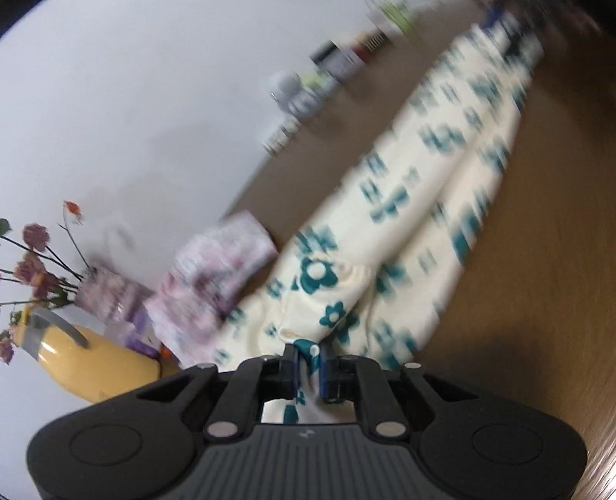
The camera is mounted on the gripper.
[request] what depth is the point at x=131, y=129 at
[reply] Roughly 52.5 cm.
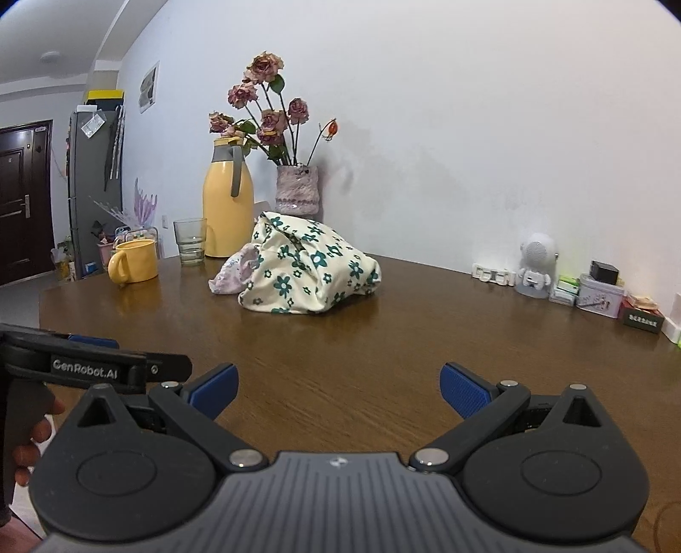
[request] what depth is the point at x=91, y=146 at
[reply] Roughly 213.2 cm.
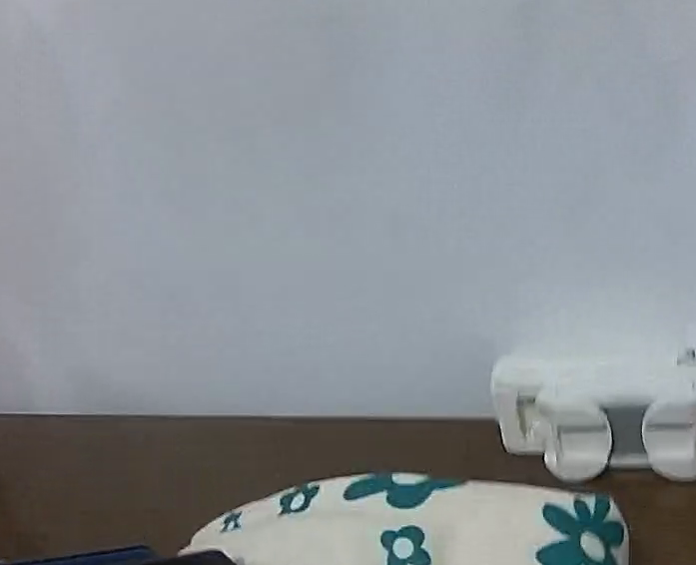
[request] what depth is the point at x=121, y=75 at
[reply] Roughly 32.3 cm.
